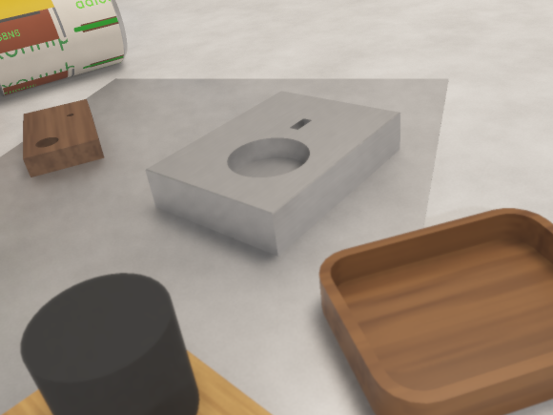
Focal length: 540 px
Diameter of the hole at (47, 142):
1.3 cm
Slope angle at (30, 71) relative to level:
63 degrees
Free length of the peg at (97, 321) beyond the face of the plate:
3.5 cm
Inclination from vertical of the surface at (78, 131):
90 degrees
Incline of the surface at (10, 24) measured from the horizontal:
59 degrees
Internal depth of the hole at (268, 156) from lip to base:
1.1 cm
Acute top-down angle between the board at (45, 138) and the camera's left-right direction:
68 degrees
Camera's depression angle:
33 degrees
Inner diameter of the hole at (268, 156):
3.9 cm
